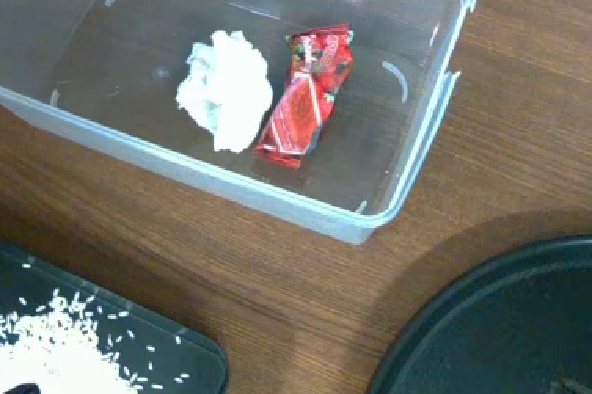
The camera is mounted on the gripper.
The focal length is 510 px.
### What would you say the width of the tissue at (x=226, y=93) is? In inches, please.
2.7in.

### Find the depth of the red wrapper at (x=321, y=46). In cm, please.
39.4cm.

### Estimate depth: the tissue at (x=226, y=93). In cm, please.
37.4cm.

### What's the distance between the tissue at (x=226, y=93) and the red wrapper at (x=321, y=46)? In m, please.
0.084m.

